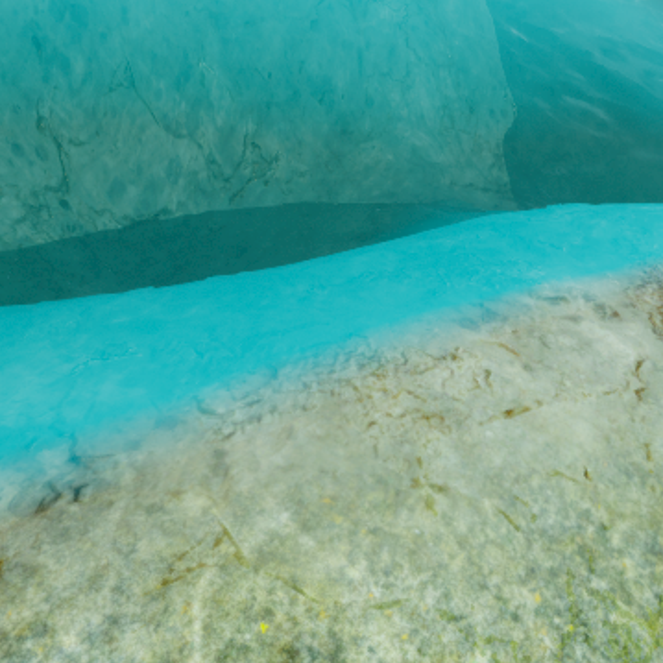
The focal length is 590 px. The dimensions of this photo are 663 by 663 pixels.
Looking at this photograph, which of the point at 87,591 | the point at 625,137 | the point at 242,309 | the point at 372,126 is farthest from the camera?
the point at 625,137

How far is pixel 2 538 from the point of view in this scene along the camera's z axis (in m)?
4.10

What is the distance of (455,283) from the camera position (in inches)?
255

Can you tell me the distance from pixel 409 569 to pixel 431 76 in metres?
12.8

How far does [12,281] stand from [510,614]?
1155cm

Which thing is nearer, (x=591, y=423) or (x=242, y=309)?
(x=591, y=423)

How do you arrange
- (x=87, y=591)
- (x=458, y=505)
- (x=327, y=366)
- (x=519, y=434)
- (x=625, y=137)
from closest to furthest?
(x=87, y=591), (x=458, y=505), (x=519, y=434), (x=327, y=366), (x=625, y=137)

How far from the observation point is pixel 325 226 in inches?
524

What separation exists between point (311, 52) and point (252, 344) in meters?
9.82

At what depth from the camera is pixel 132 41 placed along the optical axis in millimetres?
12521

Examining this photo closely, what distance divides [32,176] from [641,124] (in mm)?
16232

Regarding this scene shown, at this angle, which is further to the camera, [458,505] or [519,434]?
[519,434]

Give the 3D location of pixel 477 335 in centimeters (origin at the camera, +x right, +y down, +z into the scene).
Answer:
(145, 3, 566)

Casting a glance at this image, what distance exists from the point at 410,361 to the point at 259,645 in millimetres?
2579

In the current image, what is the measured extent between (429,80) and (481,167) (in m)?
2.57

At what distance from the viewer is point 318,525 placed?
13.8ft

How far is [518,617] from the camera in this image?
3.99m

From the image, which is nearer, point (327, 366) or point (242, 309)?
point (327, 366)

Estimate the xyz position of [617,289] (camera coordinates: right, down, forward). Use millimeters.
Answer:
(3279, -488, 6335)

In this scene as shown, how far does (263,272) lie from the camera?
745 centimetres

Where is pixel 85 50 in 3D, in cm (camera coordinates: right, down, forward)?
(-483, -568, 1241)

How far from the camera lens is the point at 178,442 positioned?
470 centimetres

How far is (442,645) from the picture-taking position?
3.83m
